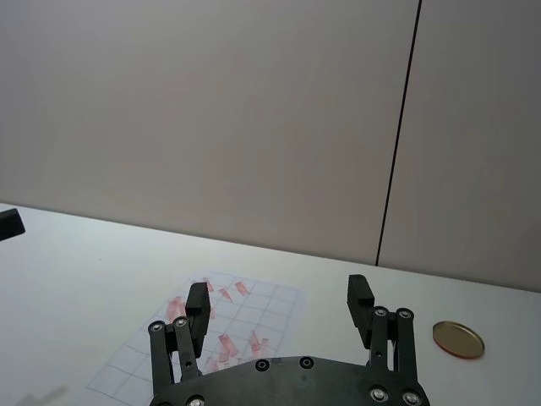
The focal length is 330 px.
Estimate depth: pixel <511, 31>. In millimeters, please.
Answer: about 487mm
Range to pixel <104, 288>? In millimeters, please.
Answer: about 543mm
Which is nearer to the camera, would you say: pixel <373, 179> or pixel <281, 348>?
Answer: pixel <281, 348>
depth from camera for pixel <139, 350>
In millimeters, please.
Answer: about 439mm
Please report the distance between the lens and pixel <314, 107>. In millimeters, please.
Answer: about 593mm
